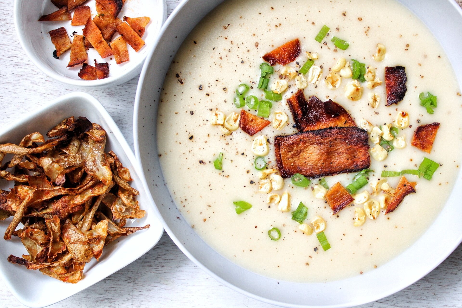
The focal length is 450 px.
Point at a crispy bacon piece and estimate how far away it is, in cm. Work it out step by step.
Position in the image: (322, 152)
Edges: (276, 156), (368, 148)
Apparent span = sqrt((368 - 276)^2 + (156 - 148)^2) = 92 px
Actual span ≈ 5.0 cm
Distance from the camera = focal length * actual span / apparent span = 450 * 5.0 / 92 = 24.5 cm
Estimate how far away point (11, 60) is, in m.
0.27
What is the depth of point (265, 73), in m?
0.24
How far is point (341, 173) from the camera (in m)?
0.25
